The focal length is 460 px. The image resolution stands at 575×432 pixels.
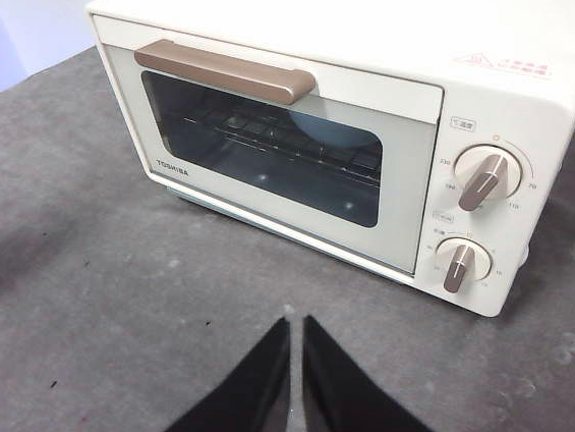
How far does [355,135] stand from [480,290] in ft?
0.462

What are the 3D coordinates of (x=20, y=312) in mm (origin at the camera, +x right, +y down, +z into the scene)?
(-234, 85, 408)

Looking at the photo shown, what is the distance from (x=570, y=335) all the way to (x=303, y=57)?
11.30 inches

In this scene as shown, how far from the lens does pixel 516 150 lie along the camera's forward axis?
0.793 ft

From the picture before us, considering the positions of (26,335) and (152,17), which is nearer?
(152,17)

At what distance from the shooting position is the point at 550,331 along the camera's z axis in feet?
1.157

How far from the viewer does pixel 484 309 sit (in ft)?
1.089

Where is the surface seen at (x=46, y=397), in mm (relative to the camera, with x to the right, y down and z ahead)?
(-180, 136, 346)

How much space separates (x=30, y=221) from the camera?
0.496m

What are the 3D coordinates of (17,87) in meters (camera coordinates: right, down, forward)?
(-0.426, -0.204, 0.737)

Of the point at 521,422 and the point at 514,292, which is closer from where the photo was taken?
the point at 521,422

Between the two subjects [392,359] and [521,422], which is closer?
[521,422]

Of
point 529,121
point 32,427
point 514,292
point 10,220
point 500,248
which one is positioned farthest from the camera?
point 10,220

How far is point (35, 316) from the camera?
0.403 meters

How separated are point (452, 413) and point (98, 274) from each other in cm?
32.3

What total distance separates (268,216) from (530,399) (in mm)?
248

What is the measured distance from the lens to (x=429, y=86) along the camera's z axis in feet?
0.814

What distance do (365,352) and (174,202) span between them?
0.264 m

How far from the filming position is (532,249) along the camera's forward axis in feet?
1.357

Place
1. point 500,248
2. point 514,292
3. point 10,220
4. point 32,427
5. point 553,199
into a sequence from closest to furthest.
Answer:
point 500,248 < point 32,427 < point 514,292 < point 553,199 < point 10,220

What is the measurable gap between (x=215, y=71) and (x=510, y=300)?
0.958 ft

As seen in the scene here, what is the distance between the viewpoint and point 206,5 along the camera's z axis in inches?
13.45

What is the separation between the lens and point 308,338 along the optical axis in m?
0.106
